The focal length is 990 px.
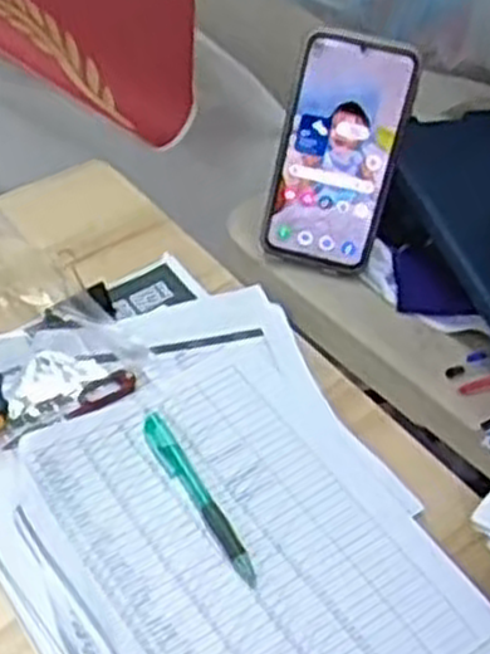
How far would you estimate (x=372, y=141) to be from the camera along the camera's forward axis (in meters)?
0.709

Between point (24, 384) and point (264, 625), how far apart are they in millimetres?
227

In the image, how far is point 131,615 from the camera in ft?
1.869

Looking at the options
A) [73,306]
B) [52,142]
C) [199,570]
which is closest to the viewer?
[199,570]

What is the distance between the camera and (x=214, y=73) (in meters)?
1.467

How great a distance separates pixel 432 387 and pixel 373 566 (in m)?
0.135

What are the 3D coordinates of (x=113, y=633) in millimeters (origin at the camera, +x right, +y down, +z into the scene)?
(-75, 176, 559)

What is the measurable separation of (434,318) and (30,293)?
0.969 ft

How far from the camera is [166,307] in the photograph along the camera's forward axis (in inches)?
29.46

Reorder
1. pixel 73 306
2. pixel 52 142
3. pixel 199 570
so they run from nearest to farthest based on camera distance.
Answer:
1. pixel 199 570
2. pixel 73 306
3. pixel 52 142

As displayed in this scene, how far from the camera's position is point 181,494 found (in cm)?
63.4

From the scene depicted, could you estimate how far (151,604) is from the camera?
0.578 metres

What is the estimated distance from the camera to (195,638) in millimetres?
568

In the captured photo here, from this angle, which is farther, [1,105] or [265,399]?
[1,105]

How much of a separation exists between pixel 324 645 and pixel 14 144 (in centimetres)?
141.9

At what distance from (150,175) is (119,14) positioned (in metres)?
0.350

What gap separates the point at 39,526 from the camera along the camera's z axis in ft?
1.949

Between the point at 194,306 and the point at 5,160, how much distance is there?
115.3 centimetres

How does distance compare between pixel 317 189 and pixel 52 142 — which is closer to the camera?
pixel 317 189

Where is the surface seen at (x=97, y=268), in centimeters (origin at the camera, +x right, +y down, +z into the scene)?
(-11.5, -4.5, 76.8)

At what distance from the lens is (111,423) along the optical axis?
2.178 ft

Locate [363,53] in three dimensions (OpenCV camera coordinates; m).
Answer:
(0.079, -0.184, 0.688)

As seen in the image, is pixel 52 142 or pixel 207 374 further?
pixel 52 142
